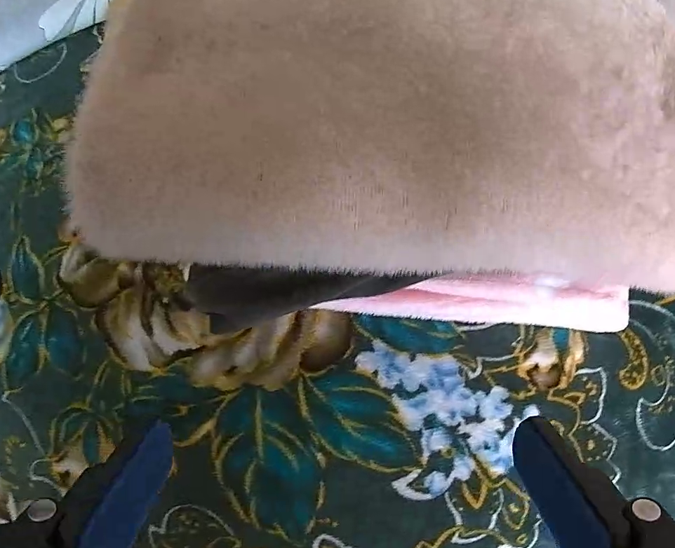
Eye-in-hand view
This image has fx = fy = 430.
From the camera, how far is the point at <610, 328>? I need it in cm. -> ~25.1 cm
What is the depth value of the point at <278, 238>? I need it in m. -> ~0.150 m
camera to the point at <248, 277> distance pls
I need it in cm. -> ~18.7 cm
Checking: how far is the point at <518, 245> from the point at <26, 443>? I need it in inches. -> ~12.9 in
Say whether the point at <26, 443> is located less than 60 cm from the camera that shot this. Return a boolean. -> true
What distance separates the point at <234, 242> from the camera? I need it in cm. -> ~15.3 cm
